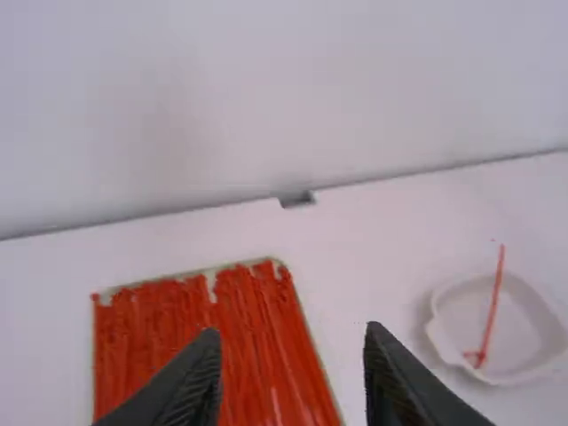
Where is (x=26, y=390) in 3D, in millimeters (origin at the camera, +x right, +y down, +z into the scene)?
(-292, 192, 378)

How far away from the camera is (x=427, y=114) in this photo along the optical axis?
62.8 cm

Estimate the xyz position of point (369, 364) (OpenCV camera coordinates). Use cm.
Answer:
(2.0, 3.7, 8.7)

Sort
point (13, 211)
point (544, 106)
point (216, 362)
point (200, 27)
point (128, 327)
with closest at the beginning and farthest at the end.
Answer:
point (216, 362)
point (200, 27)
point (128, 327)
point (13, 211)
point (544, 106)

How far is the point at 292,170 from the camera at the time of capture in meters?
0.616

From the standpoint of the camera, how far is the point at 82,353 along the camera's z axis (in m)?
0.409

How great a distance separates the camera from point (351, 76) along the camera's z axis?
513 mm

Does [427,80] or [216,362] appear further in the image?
[427,80]

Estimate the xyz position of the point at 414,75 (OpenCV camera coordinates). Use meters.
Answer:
(0.197, -0.226, 0.552)

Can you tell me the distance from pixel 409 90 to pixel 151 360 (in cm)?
54.9

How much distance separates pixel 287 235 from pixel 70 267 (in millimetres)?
318

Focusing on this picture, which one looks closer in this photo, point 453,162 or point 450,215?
point 450,215

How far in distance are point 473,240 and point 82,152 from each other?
0.640 m

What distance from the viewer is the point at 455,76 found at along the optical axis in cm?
58.4

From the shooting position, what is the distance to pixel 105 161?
0.475m

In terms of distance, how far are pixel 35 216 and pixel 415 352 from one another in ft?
1.890

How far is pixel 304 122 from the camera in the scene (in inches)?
21.50

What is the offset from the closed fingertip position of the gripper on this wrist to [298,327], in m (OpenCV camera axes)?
(0.009, 0.113, 0.367)

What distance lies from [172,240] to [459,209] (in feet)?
1.739

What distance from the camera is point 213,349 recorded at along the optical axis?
0.082 m

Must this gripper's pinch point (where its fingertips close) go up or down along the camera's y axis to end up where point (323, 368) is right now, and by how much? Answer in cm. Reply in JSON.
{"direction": "down", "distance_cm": 15.9}

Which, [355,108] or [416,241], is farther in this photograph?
[416,241]

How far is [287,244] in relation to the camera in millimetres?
560

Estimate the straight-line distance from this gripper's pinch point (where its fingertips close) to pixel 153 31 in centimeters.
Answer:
40.0

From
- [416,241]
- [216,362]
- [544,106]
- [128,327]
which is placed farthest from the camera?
[544,106]

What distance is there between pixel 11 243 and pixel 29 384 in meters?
0.212

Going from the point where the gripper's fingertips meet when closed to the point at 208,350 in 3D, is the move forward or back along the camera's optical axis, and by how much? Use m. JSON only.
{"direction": "back", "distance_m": 0.017}
